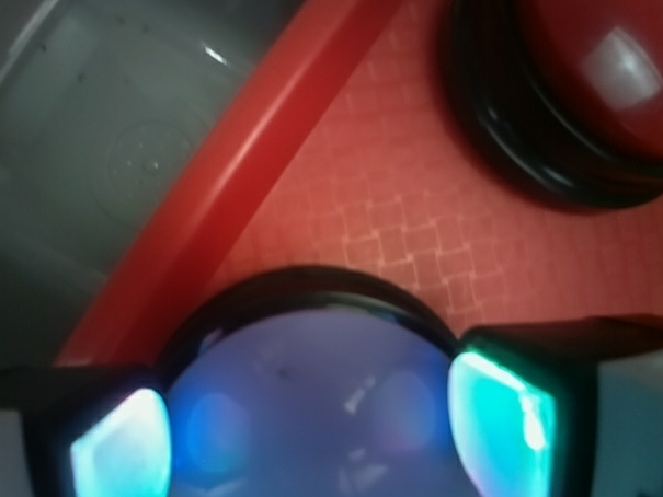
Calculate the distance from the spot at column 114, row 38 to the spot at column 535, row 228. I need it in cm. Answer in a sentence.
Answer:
The segment joining the spot at column 114, row 38 and the spot at column 535, row 228 has a length of 19.0 cm.
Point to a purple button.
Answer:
column 313, row 414
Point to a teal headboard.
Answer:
I don't see any teal headboard in this image.
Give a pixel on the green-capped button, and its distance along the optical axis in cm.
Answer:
I can't see the green-capped button here.
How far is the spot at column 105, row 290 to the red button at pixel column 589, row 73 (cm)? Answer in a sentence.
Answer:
The distance separating the spot at column 105, row 290 and the red button at pixel column 589, row 73 is roughly 11.4 cm.
